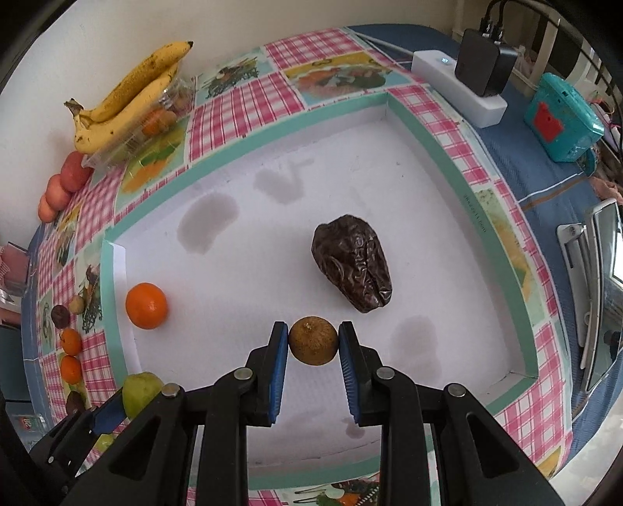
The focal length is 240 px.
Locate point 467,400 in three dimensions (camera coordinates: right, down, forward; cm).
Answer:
(5.1, 4.4, 5.7)

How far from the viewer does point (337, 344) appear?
120 millimetres

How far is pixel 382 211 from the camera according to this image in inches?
6.06

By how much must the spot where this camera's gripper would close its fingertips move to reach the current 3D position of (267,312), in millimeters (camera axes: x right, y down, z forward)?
(-29, -7, 24)

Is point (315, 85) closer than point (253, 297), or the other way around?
point (253, 297)

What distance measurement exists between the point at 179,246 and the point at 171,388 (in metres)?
0.144

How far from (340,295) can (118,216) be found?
26.5cm

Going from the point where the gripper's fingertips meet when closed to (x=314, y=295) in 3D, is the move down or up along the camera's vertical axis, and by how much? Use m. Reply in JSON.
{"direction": "up", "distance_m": 0.019}

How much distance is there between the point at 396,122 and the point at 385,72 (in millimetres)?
106

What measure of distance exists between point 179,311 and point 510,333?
241 millimetres

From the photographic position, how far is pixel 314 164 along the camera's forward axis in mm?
172

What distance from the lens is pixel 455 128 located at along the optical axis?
15.8 cm

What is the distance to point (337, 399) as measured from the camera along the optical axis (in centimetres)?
13.3

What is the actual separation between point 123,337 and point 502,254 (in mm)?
298

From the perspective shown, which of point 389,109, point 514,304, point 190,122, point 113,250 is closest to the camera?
point 514,304

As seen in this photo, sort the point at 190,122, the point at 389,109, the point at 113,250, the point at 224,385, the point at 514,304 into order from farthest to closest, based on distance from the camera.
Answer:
the point at 190,122
the point at 113,250
the point at 389,109
the point at 514,304
the point at 224,385

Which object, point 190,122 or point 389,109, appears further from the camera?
point 190,122

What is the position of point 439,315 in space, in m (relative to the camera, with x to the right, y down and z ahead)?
(0.081, 0.030, 0.132)

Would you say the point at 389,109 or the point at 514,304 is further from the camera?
the point at 389,109

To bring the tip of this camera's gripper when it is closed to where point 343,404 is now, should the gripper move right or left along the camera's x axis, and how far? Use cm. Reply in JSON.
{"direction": "right", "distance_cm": 1.9}

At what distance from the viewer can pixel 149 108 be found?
19.2cm

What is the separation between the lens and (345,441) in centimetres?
12.5

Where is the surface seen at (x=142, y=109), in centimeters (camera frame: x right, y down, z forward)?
(-20.5, -19.3, 18.9)

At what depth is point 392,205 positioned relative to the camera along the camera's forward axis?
154mm

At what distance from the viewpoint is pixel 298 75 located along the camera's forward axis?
216mm

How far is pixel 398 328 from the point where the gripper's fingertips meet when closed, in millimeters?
53

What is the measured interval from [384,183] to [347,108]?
6.8 cm
